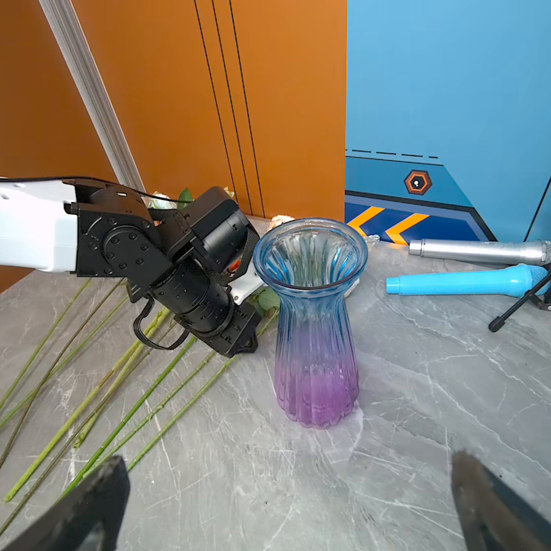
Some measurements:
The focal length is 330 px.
* **the vase seen at (314, 328) approach depth from the jaw tips:** 0.20m
* **TCP lateral offset to the vase seen at (314, 328):** 0.02m to the right
